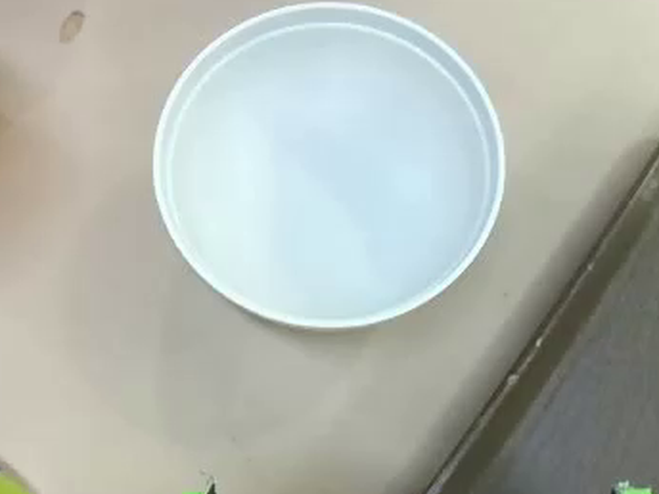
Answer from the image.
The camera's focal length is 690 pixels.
Query: Please identify which of pixel x=512, y=16 and pixel x=311, y=470 is nearest the camera.
Result: pixel x=311, y=470
Query: In this picture, how far from the camera is pixel x=251, y=282 (cm)? Digits only.
Result: 25.8
Query: For this photo, is pixel x=58, y=60 or pixel x=412, y=481 closer to the camera?
Result: pixel x=412, y=481
Query: How far does the camera sit from pixel x=495, y=46 (cm)? Digits only.
Result: 28.8
